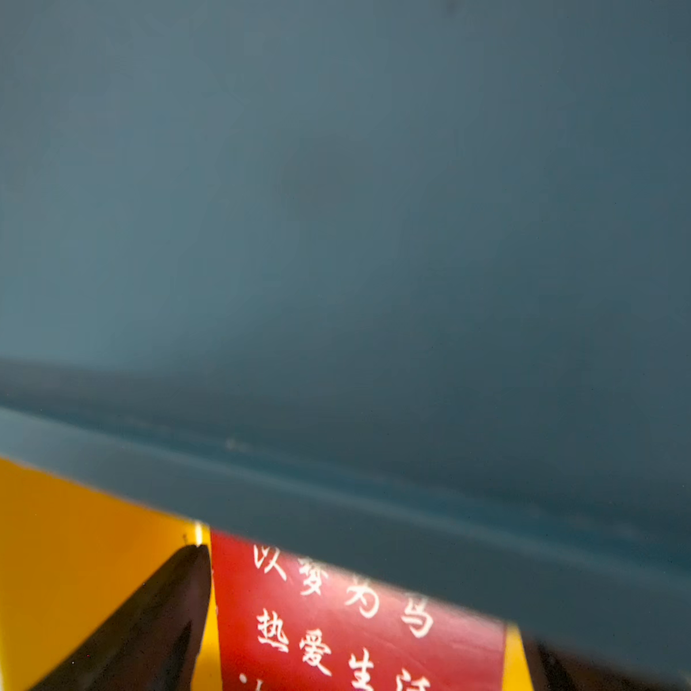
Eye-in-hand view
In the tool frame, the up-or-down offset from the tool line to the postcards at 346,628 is four centimetres down.
